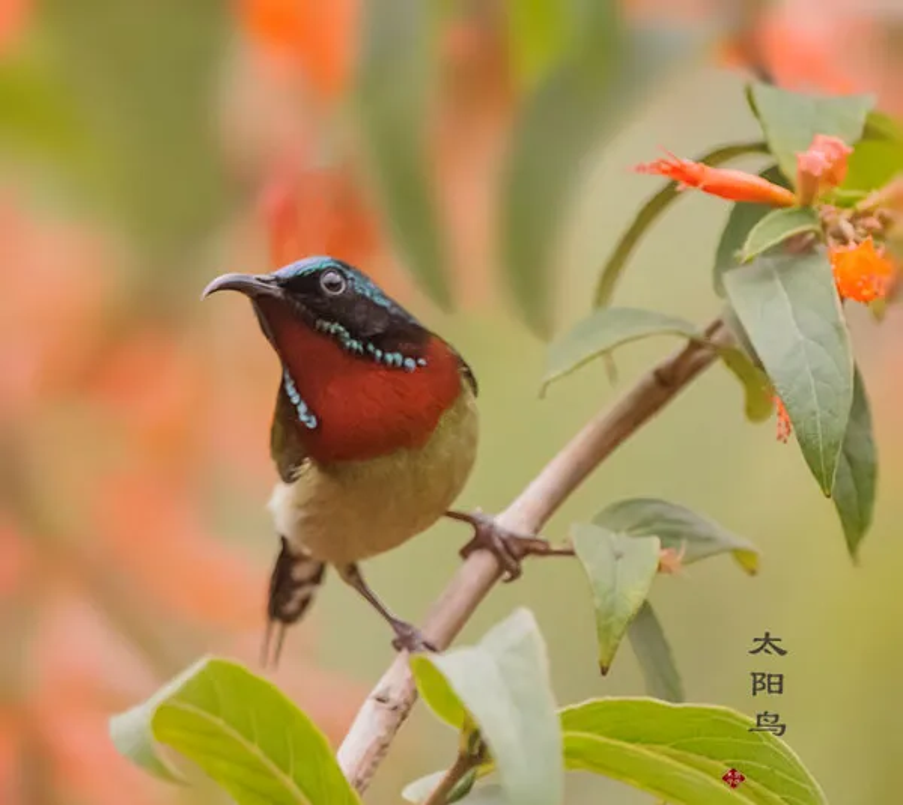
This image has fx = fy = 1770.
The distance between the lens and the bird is 31 centimeters.
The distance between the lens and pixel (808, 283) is 26 centimeters.
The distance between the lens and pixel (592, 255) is 45 centimeters.
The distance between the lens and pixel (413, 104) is 44 centimeters.
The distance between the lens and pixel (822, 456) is 24 centimeters.
